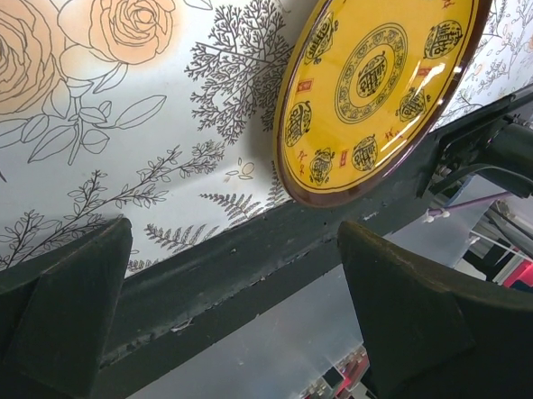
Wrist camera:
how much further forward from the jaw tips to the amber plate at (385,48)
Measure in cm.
8.9 centimetres
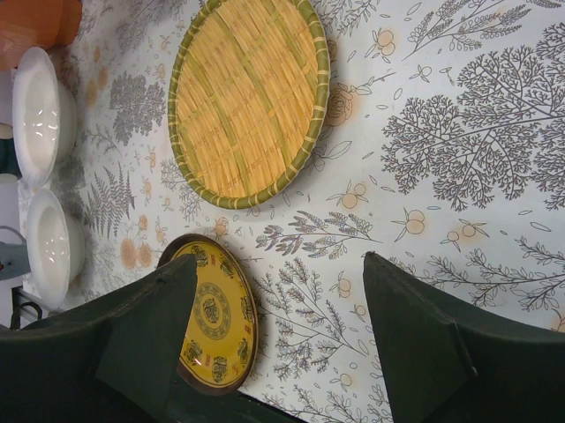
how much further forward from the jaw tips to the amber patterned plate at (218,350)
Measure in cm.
3.2 centimetres
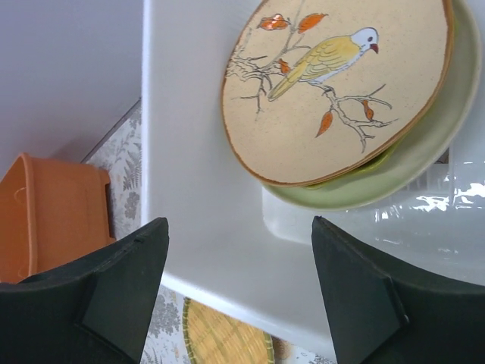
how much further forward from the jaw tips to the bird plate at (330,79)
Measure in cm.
13.9 centimetres
